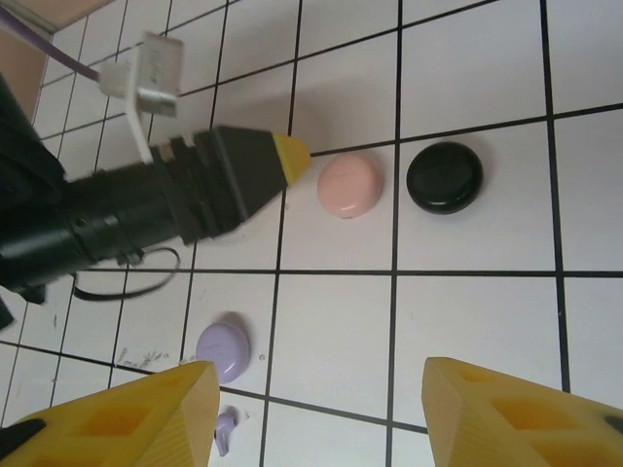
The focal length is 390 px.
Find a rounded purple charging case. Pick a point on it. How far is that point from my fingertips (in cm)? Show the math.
Where the fingertips would meet: at (319, 379), depth ≈ 9.3 cm
Rounded purple charging case: at (224, 342), depth ≈ 31.0 cm
Forward = object depth - fingertip depth = 31.0 - 9.3 = 21.7 cm
Right of the fingertips ≈ -7.2 cm
Down from the fingertips ≈ 5.1 cm
Straight-line distance = sqrt(forward^2 + right^2 + down^2) = sqrt(21.7^2 + (-7.2)^2 + 5.1^2) = 23.4 cm
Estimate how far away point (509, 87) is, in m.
0.26
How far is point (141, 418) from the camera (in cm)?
7.1
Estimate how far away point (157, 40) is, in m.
0.23
